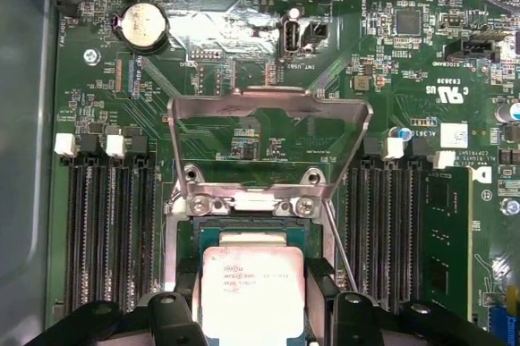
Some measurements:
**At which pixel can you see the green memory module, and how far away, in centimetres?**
(444, 240), 14.3 cm

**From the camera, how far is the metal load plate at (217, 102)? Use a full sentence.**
In camera coordinates, the metal load plate at (217, 102) has a depth of 16.2 cm.

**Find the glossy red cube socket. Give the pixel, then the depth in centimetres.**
The camera can't see the glossy red cube socket from here.

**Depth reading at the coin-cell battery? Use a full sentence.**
By my estimate, the coin-cell battery is 15.8 cm from the camera.

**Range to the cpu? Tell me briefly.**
From the lens, the cpu is about 14.5 cm away.

